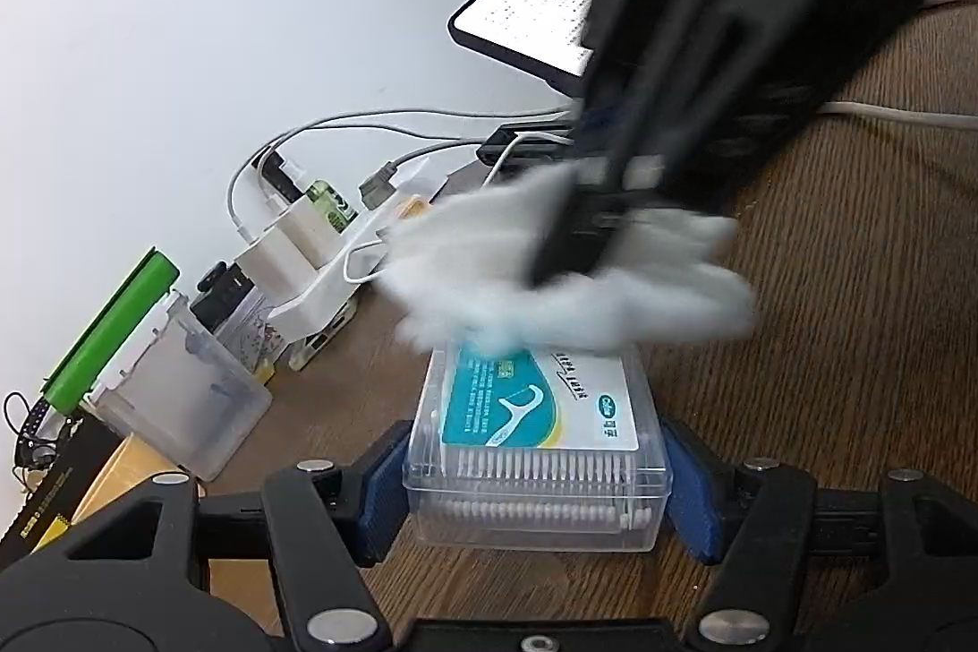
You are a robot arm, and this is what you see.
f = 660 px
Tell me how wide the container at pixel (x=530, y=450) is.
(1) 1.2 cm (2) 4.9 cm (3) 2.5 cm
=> (2)
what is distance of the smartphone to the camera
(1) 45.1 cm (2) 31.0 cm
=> (2)
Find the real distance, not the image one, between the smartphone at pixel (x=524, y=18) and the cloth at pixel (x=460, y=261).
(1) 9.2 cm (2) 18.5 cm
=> (2)
